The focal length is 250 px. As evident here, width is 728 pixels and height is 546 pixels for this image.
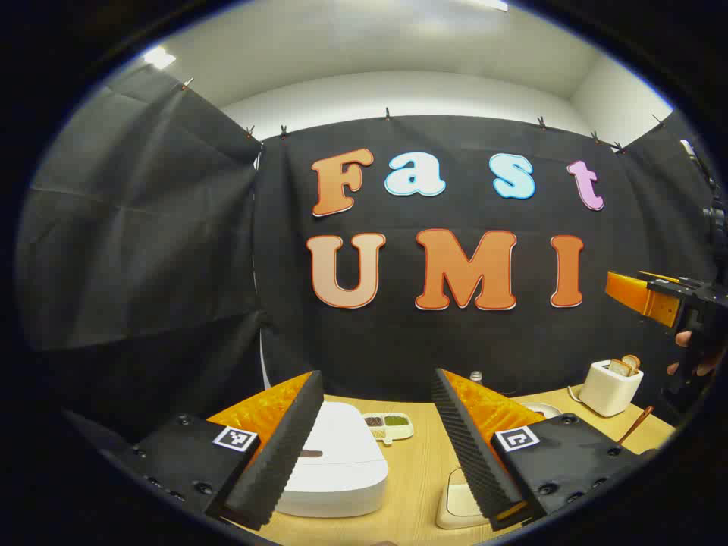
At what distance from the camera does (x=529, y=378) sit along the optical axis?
2.092 feet

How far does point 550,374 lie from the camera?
0.604 m

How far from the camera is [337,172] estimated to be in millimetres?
983

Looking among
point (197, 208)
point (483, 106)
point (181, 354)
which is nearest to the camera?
point (181, 354)

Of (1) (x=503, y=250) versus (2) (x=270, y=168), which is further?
(2) (x=270, y=168)

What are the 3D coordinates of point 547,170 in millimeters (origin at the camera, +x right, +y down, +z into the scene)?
(736, -485, 690)

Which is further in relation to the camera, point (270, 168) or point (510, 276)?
point (270, 168)

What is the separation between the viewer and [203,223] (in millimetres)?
755

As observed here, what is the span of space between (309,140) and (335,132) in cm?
14.5

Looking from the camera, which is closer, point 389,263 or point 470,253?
point 470,253

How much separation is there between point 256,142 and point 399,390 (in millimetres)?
1559

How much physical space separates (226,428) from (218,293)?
3.060 ft

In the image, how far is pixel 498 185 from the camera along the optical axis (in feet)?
2.467

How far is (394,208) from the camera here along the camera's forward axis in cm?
88.3

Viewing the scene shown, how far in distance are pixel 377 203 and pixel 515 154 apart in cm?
63.3

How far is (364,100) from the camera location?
1.055 meters

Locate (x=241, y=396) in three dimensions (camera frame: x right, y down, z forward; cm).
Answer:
(-58.9, 65.4, 89.9)

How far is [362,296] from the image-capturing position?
90.7 centimetres

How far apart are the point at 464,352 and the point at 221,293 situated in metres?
0.959

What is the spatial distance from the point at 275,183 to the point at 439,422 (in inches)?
51.90

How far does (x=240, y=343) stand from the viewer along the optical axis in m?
0.947

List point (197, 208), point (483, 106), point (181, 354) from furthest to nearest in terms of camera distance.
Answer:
point (483, 106) > point (197, 208) > point (181, 354)

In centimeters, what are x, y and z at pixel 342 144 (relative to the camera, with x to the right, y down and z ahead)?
(-11.1, -69.1, 100.1)
